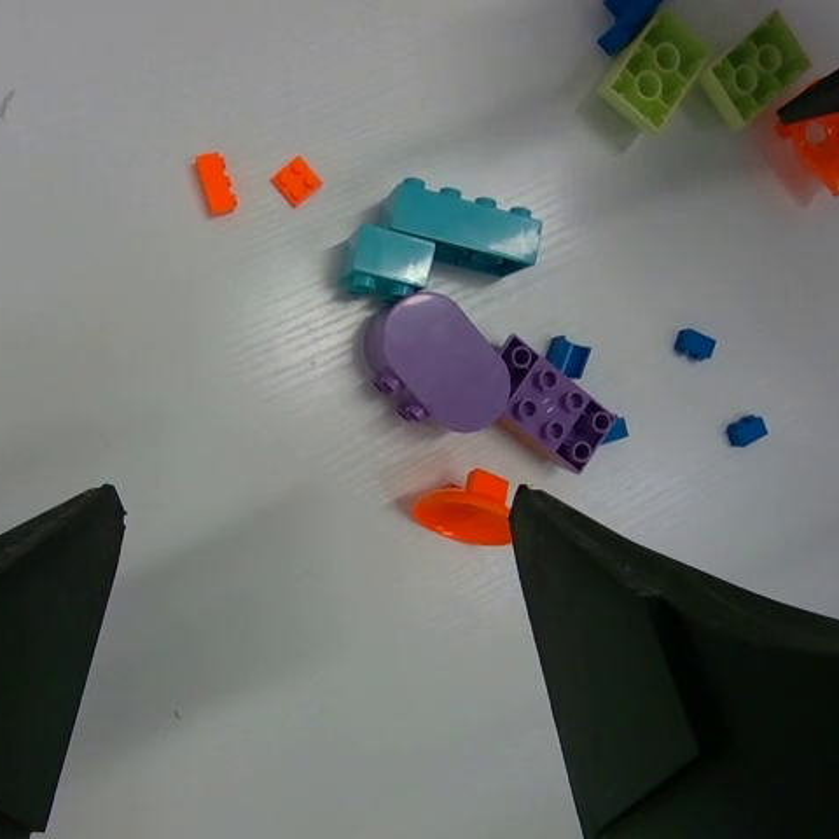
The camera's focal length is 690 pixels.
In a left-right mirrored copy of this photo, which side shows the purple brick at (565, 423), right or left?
left
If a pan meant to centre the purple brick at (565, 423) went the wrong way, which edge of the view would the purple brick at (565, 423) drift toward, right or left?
right
